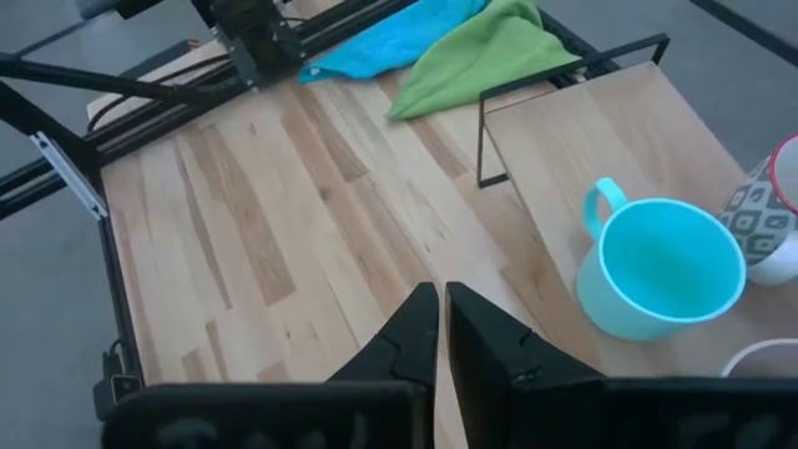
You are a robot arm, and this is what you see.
sideways move to the cyan handled mug (cm; positive means right) = 19.0
end effector tip to the patterned cup seen at [757, 216] distance (cm) = 29.1
camera depth of the cyan handled mug (cm) = 31.0
